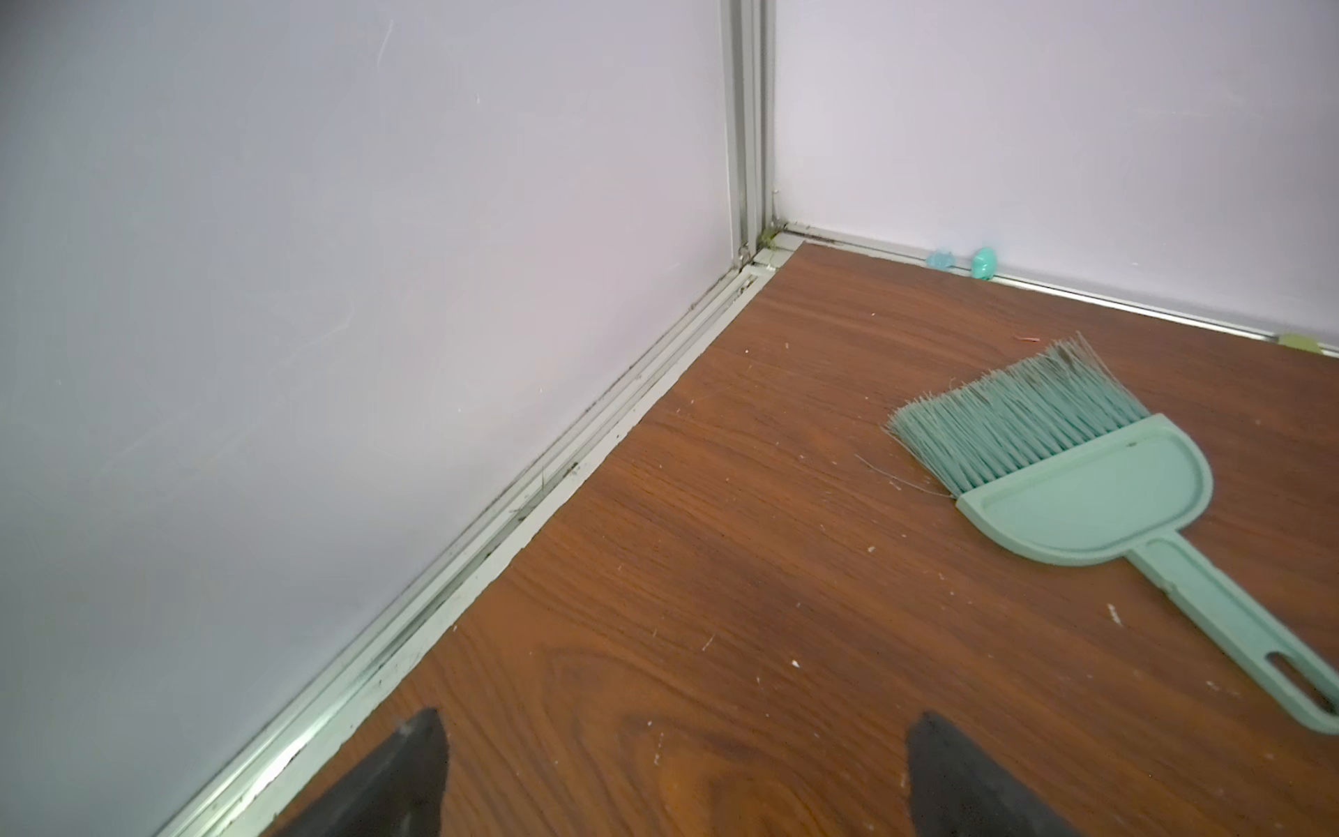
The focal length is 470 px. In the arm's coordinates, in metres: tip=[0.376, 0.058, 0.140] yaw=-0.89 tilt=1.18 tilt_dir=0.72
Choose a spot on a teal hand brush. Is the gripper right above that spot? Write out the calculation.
Teal hand brush: pixel (1086, 463)
Where the gripper would land: (702, 795)
Offset right in the picture ≈ 0.210 m
Offset up in the picture ≈ 0.131 m
Picture right, in the arm's axes = (cos(yaw), sin(yaw)) = (cos(-0.89), sin(-0.89)) = (0.629, -0.777)
Picture up, in the arm's axes = (-sin(yaw), cos(yaw)) = (0.777, 0.629)
Move = offset right × picture right + offset up × picture up = 0.210 × (0.629, -0.777) + 0.131 × (0.777, 0.629) = (0.234, -0.081) m
New position = tip + move = (0.376, 0.058) + (0.234, -0.081) = (0.610, -0.023) m
Distance to move = √(0.234² + (-0.081)²) = 0.248 m
Lined up (within 0.02 m)? 0.248 ≥ 0.02, so no
